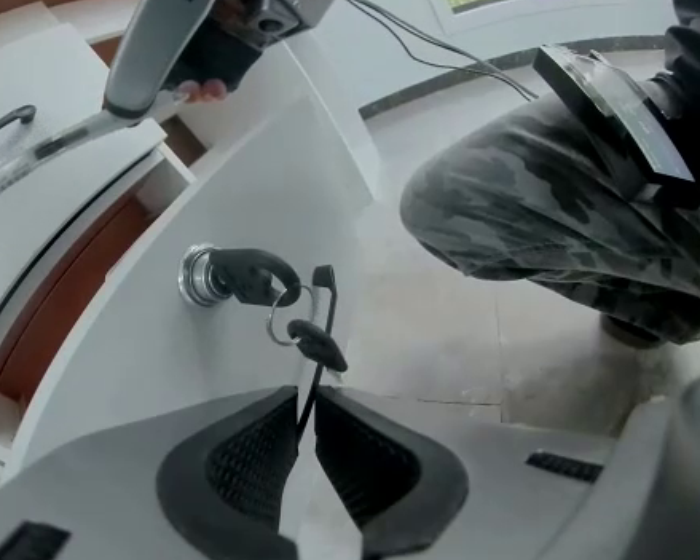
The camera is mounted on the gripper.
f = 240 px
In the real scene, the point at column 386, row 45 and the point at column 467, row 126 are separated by 87.8 cm, point to point.
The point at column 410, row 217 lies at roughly 26.2 cm from the camera.
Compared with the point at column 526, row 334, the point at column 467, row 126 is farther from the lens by 51.7 cm.
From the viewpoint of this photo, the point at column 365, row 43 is 113.8 cm away.
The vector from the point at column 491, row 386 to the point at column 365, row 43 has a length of 181.7 cm.
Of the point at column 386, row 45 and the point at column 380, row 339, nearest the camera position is the point at column 380, row 339.
